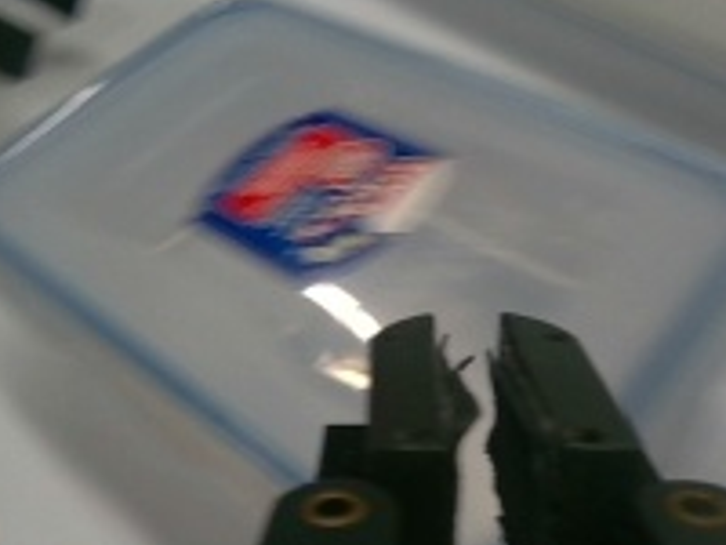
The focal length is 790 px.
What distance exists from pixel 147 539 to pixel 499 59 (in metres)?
0.237

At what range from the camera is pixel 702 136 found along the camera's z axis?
0.288 m

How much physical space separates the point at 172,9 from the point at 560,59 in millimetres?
200

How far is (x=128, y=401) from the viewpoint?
0.255 metres

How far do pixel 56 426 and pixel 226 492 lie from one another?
0.066 m

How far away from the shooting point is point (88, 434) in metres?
0.250

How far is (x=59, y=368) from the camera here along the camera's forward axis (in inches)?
10.62

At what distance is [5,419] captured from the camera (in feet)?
0.853

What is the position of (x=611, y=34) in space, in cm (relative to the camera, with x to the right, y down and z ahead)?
(10.5, -10.0, 33.7)

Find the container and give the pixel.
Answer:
(361, 212)

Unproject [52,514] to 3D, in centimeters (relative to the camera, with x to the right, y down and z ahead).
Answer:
(-9.2, 7.2, 23.4)

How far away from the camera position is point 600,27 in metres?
0.340

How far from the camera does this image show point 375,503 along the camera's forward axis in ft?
0.230

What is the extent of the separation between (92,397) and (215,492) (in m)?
0.059

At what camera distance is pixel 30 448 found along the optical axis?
251mm
